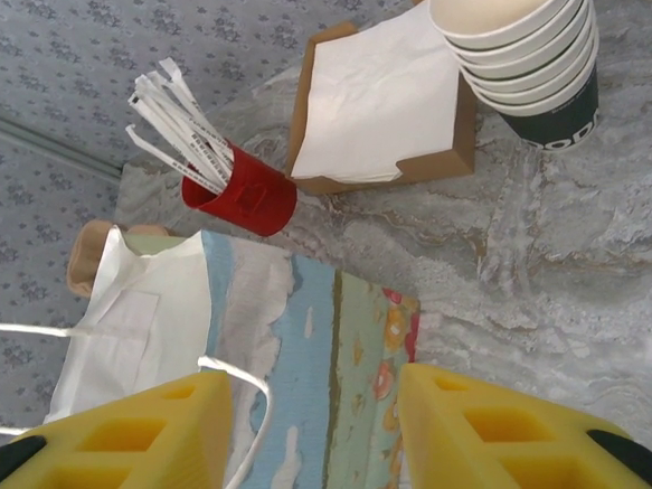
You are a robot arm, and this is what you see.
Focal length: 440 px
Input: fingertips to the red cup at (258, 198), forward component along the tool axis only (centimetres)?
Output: Approximately 42.6 cm.
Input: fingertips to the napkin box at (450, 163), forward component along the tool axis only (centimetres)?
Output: Approximately 33.5 cm.
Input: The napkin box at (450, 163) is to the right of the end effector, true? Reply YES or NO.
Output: YES.
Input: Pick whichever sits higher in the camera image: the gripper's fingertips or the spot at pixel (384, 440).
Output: The gripper's fingertips.
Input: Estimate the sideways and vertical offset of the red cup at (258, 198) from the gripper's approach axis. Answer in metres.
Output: Left: 0.061 m, then down: 0.131 m.
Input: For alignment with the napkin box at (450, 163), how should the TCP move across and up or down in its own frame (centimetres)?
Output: Right: 13.7 cm, then down: 5.8 cm.
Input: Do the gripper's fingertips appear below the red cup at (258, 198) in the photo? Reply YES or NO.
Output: YES.
